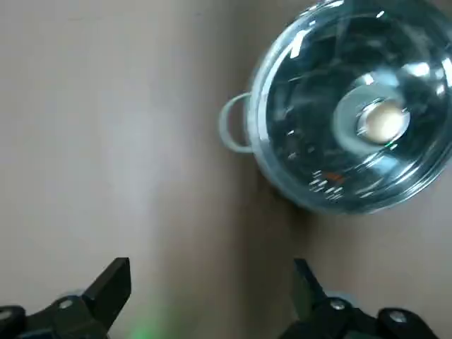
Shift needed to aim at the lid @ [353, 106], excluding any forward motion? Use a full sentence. Lining up the fingers on the lid @ [353, 106] means moving them 12.7 centimeters right and 10.1 centimeters up.
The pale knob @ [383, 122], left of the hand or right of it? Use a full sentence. Relative to the end effector, the pale knob @ [383, 122] falls on the right.
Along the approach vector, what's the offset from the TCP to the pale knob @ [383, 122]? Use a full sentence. The remaining forward travel before the fingers are even with the pale knob @ [383, 122] is 10.3 centimeters.
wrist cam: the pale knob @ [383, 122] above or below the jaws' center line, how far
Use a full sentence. In the eye-in-hand camera, the up/down gap between the gripper's aim and the pale knob @ [383, 122] is 8.4 centimeters up.
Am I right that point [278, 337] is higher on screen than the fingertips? No.
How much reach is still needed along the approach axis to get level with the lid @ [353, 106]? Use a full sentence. The gripper's remaining advance to be level with the lid @ [353, 106] is 12.2 centimeters.
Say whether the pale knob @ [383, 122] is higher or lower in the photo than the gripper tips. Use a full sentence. In the photo, the pale knob @ [383, 122] appears higher than the gripper tips.
